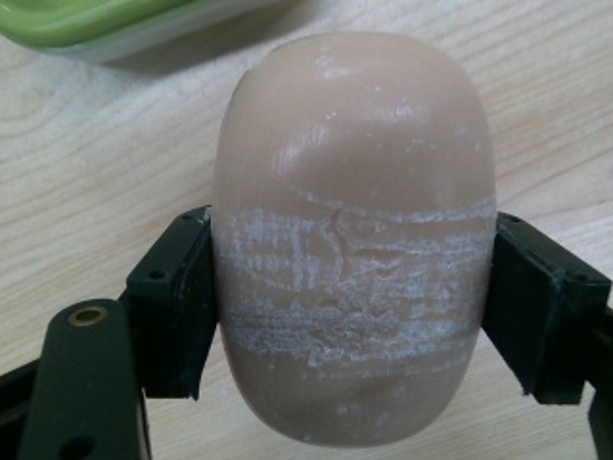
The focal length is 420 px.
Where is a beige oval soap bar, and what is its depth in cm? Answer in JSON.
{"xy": [355, 211], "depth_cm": 7.2}
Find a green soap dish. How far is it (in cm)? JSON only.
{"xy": [89, 29], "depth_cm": 9.9}
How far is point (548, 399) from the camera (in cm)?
7.5
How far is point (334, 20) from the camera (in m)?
0.13
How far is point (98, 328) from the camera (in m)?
0.07
